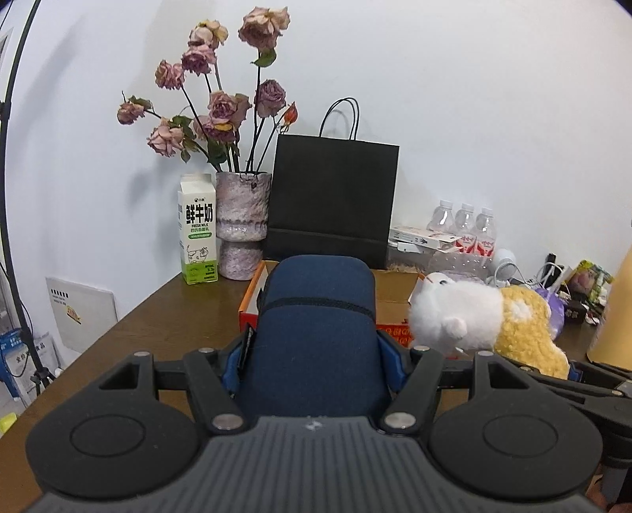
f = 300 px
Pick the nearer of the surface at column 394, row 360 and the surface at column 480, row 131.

The surface at column 394, row 360.

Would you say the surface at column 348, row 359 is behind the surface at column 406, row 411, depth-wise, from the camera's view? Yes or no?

Yes.

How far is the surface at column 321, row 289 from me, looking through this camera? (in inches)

Roughly 5.8 in.

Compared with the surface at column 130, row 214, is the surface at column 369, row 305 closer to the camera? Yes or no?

Yes.

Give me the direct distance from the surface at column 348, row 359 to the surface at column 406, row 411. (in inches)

Roughly 2.0 in.

